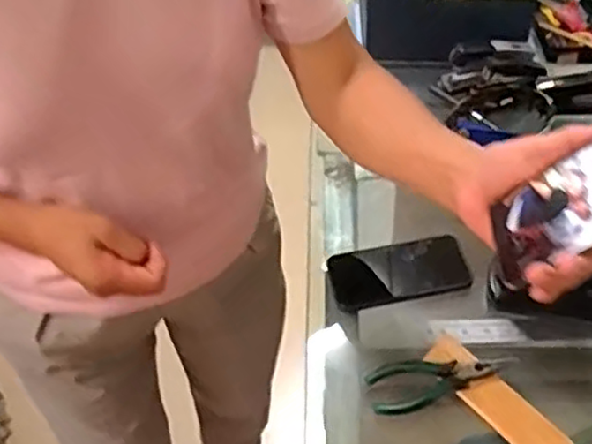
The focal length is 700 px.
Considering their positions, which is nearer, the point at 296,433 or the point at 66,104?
the point at 66,104

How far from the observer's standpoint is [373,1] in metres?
1.082

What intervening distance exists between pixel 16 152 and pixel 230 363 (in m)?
0.572

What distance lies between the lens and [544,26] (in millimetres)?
1239

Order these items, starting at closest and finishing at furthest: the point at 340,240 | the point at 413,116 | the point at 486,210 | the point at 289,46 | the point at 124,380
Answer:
1. the point at 486,210
2. the point at 413,116
3. the point at 289,46
4. the point at 340,240
5. the point at 124,380

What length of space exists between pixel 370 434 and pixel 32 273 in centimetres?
93.1

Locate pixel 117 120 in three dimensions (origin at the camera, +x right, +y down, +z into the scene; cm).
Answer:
(-16.3, -9.3, 69.6)

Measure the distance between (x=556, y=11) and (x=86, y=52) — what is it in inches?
37.51

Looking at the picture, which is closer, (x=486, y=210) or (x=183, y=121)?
(x=486, y=210)

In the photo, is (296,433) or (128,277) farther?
(296,433)

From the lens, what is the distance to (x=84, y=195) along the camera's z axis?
2.376 feet

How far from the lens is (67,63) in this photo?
667 mm

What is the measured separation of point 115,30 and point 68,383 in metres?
0.501

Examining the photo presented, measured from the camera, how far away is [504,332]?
2.545ft

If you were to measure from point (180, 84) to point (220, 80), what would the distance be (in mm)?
42

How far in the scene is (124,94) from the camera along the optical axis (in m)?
0.691

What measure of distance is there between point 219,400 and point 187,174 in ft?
1.949

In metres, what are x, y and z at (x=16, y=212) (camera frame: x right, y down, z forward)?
(-0.258, -0.007, 0.704)

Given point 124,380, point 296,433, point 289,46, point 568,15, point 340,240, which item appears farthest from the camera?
point 296,433

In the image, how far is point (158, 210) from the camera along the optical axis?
0.754 meters

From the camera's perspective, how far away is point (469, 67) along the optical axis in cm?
106.2

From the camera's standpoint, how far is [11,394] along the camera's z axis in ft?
6.644

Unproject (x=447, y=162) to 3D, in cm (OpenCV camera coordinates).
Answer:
(13.4, -5.2, 61.2)
